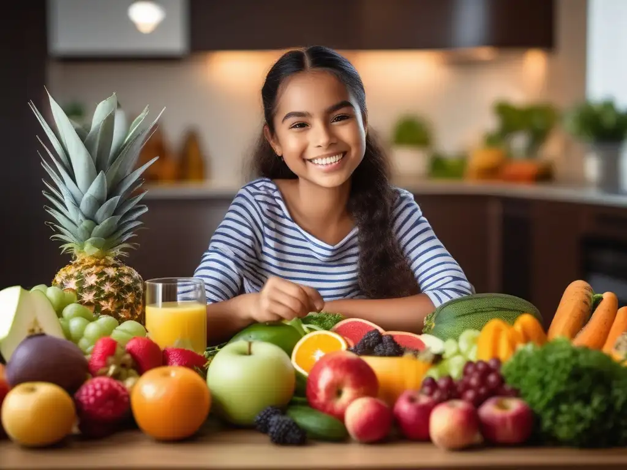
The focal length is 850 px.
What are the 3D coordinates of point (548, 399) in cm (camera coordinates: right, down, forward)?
(27, 19, 98)

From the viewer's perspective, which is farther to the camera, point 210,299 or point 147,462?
point 210,299

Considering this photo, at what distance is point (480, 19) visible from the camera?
4938mm

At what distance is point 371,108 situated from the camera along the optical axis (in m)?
5.45

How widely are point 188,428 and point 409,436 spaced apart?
0.88 ft

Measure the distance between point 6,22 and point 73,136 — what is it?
11.4 ft

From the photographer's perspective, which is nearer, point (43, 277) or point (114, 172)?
point (114, 172)

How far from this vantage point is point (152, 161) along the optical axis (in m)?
1.64

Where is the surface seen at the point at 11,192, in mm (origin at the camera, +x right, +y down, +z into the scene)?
(-1707, -241, 4789)

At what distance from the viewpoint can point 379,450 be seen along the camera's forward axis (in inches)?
39.0

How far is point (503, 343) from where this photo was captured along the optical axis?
112cm

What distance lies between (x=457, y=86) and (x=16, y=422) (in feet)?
15.7

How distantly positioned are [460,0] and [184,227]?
6.84 feet

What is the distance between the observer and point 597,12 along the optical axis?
4.90 meters

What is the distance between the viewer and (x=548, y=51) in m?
5.07

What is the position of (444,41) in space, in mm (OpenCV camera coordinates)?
(775, -1144, 4992)

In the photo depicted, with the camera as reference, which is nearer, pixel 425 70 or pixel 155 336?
pixel 155 336

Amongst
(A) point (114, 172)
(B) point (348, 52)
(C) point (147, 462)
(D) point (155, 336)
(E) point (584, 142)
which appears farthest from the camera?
(B) point (348, 52)

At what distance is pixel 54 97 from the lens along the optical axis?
5.05 meters

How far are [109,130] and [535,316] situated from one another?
883 millimetres

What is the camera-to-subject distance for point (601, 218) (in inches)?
152

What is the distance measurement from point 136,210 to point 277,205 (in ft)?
1.52

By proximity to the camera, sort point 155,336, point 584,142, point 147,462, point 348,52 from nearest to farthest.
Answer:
point 147,462
point 155,336
point 584,142
point 348,52
